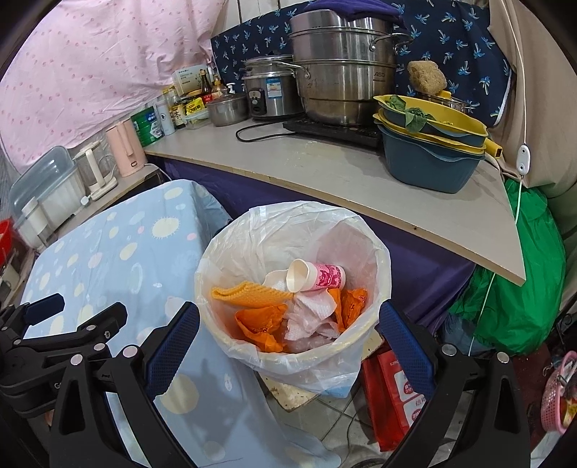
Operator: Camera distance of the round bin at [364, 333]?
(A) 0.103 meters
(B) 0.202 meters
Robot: (B)
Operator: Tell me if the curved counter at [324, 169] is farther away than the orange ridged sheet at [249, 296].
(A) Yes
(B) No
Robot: (A)
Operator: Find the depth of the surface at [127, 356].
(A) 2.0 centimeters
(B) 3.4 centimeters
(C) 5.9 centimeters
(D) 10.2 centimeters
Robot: (C)
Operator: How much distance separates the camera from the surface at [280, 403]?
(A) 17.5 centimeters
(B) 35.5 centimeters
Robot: (B)
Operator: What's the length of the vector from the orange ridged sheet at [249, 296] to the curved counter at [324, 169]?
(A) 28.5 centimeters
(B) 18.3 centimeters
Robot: (A)
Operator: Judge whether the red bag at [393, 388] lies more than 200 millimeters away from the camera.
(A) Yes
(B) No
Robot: (A)
